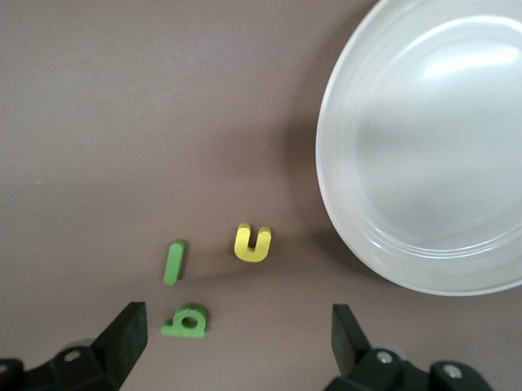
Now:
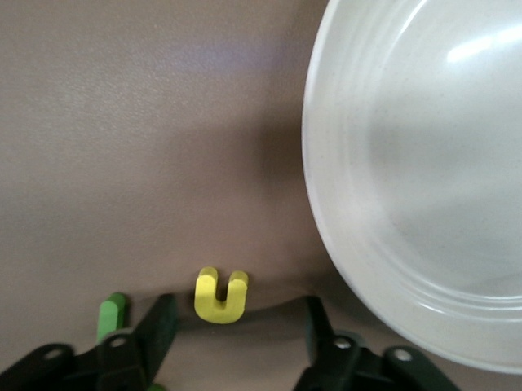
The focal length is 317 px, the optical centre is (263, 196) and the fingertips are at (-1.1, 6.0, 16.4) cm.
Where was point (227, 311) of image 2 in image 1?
[256, 253]
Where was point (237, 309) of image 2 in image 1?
[263, 252]
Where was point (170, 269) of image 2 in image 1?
[217, 223]
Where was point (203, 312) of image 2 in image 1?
[240, 254]
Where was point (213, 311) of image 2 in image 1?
[246, 253]
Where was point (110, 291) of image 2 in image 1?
[175, 237]
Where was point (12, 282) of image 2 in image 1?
[107, 229]
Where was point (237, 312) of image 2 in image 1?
[263, 254]
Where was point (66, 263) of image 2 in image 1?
[146, 217]
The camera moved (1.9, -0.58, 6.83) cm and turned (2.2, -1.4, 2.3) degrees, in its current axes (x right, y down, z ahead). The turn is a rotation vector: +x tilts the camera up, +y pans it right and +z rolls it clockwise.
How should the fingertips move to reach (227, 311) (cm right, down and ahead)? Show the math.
Match in image 1: (256, 253)
Lens distortion: small
Corrected for the turn = (256, 253) rotated by (-2.2, 1.4, -2.3) degrees = (266, 266)
Disparity in y = 266 - 311 = -45 px
Pixels from centre = 266 - 196 = 70 px
Depth = (focal length × move down - pixels from centre × move ahead) / disparity = (317 × (-0.58) - 70 × 6.83) / (-45) = (-183.86 - 478.1) / (-45) = -661.96 / (-45) = 14.7 cm
Right of the camera = (x - centre x) × depth / focal length = (227 - 263) × 14.7 / 317 = -1.7 cm
Down from the camera = (y - centre y) × depth / focal length = (311 - 196) × 14.7 / 317 = 5.3 cm
Offset = (right, down, depth) - fingertips = (-1.7, 5.3, 14.7) - (-1.1, 6.0, 16.4) = (-0.6, -0.7, -1.7) cm
Between the fingers? yes
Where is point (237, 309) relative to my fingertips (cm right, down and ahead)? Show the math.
Match in image 1: (263, 252)
Lens distortion: small
Corrected for the turn = (263, 252) rotated by (-2.2, 1.4, -2.3) degrees = (273, 264)
Disparity in y = 264 - 309 = -45 px
Pixels from centre = 264 - 196 = 68 px
Depth = (focal length × move down - pixels from centre × move ahead) / disparity = (317 × (-0.58) - 68 × 6.83) / (-45) = (-183.86 - 464.44) / (-45) = -648.3 / (-45) = 14.4 cm
Right of the camera = (x - centre x) × depth / focal length = (237 - 263) × 14.4 / 317 = -1.2 cm
Down from the camera = (y - centre y) × depth / focal length = (309 - 196) × 14.4 / 317 = 5.1 cm
Offset = (right, down, depth) - fingertips = (-1.2, 5.1, 14.4) - (-1.1, 6.0, 16.4) = (-0.1, -0.9, -2.0) cm
Between the fingers? maybe
